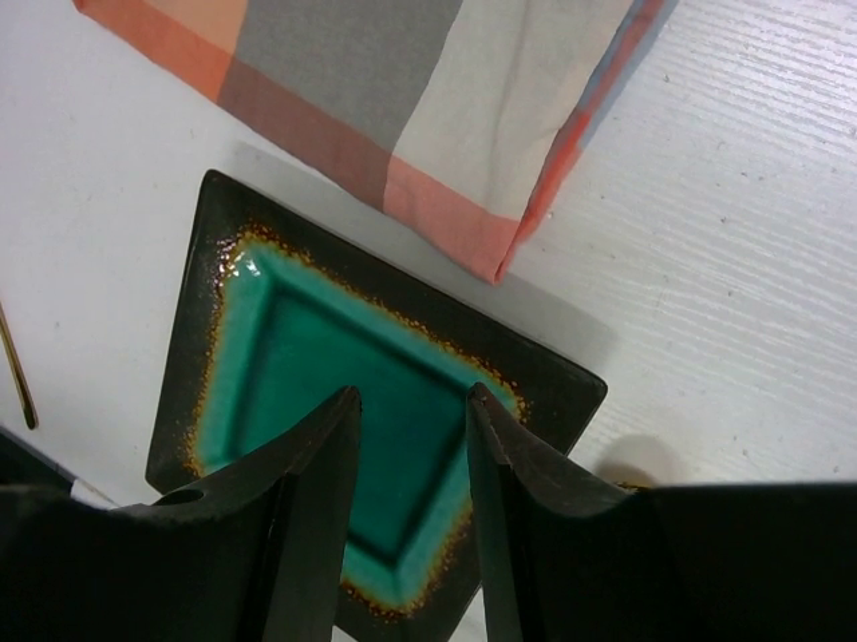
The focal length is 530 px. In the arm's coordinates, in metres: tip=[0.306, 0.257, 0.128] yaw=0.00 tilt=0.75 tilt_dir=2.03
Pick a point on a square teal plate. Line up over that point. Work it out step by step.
Square teal plate: pixel (289, 314)
Going straight down, the gripper lands at: (489, 334)
Offset right in the picture ~ -0.106 m
Offset up in the picture ~ 0.000 m
Picture right, in the arm's axes = (cos(yaw), sin(yaw)) = (cos(0.00), sin(0.00)) = (1.000, 0.000)
Picture up, in the arm's axes = (-sin(yaw), cos(yaw)) = (0.000, 1.000)
Move = offset right * picture right + offset up * picture up = -0.106 * (1.000, 0.000) + 0.000 * (0.000, 1.000) = (-0.106, 0.000) m
Target = tip + move = (0.306, 0.257) + (-0.106, 0.000) = (0.200, 0.257) m
Distance to move = sqrt((-0.106)**2 + 0.000**2) = 0.106 m
Already lined up (within 0.02 m)? 0.106 >= 0.02, so no
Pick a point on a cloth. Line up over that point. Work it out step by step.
Cloth: pixel (450, 113)
Going straight down, the gripper lands at: (489, 334)
Offset right in the picture ~ -0.019 m
Offset up in the picture ~ 0.089 m
Picture right, in the arm's axes = (cos(yaw), sin(yaw)) = (cos(0.00), sin(0.00)) = (1.000, 0.000)
Picture up, in the arm's axes = (-sin(yaw), cos(yaw)) = (0.000, 1.000)
Move = offset right * picture right + offset up * picture up = -0.019 * (1.000, 0.000) + 0.089 * (0.000, 1.000) = (-0.019, 0.089) m
Target = tip + move = (0.306, 0.257) + (-0.019, 0.089) = (0.287, 0.346) m
Distance to move = sqrt((-0.019)**2 + 0.089**2) = 0.091 m
Already lined up (within 0.02 m)? 0.091 >= 0.02, so no
